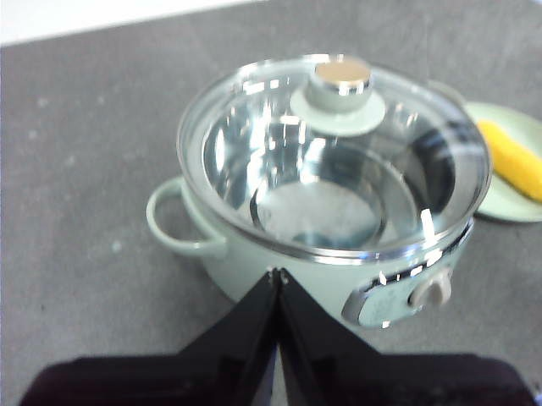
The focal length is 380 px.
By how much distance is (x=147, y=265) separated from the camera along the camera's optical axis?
0.390 m

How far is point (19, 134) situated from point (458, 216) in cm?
53.3

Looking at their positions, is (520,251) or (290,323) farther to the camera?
(520,251)

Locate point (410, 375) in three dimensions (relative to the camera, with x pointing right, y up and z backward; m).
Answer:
(0.018, -0.024, -0.053)

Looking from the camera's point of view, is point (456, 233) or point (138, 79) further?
point (138, 79)

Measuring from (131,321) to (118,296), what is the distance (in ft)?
0.099

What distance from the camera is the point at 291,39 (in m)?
0.664

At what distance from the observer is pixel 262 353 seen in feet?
0.307

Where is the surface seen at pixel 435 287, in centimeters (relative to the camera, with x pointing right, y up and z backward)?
(11.4, -6.0, -27.8)

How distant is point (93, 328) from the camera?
349mm

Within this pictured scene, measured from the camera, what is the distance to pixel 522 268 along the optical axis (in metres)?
0.393

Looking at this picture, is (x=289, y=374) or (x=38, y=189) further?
(x=38, y=189)

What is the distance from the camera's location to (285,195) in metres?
0.378

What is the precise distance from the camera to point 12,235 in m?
0.410

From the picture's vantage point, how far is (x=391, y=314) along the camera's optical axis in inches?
11.71

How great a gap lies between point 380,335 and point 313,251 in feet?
0.526

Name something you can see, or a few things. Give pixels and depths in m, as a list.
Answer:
- steamer (254,261): 0.261 m

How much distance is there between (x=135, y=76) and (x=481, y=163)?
50.5cm
